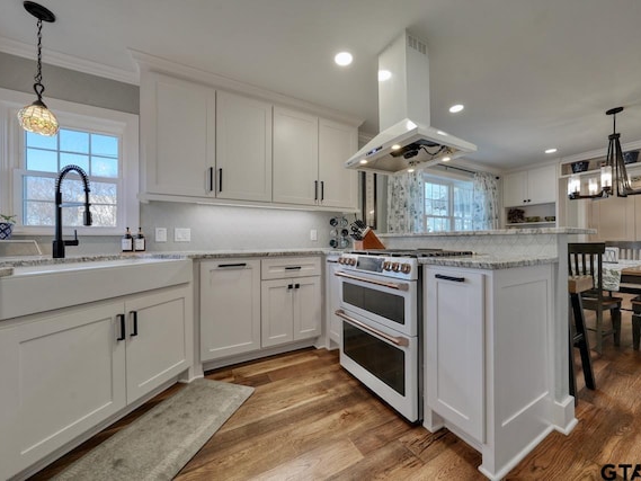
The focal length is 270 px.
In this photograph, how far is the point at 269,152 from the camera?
263 cm

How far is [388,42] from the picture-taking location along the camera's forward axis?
6.28 ft

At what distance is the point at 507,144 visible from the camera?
4026mm

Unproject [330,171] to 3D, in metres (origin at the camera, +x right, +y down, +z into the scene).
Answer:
(0.12, -0.76, 2.97)

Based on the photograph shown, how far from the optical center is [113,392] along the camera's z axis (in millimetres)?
1432

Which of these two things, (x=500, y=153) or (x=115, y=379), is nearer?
(x=115, y=379)

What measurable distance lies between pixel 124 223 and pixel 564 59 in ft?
12.7

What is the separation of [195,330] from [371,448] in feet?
4.66

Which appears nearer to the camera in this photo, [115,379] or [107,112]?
[115,379]

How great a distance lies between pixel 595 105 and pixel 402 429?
3797 millimetres

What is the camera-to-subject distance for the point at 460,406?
49.8 inches

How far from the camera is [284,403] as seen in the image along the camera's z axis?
5.60ft

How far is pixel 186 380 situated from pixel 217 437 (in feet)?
2.29

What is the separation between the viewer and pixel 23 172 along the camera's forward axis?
212 cm

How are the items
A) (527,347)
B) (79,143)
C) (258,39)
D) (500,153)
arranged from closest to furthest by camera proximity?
1. (527,347)
2. (258,39)
3. (79,143)
4. (500,153)

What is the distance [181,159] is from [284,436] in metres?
2.14

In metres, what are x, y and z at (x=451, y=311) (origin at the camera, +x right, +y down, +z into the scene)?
(0.64, 0.34, 1.29)

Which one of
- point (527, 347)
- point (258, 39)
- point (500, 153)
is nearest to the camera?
point (527, 347)

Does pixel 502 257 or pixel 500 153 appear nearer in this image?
pixel 502 257

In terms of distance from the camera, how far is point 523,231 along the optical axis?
1.54m

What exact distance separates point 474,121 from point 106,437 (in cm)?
430

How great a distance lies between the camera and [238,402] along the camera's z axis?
171cm

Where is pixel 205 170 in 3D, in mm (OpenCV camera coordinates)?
(-984, -604, 2371)
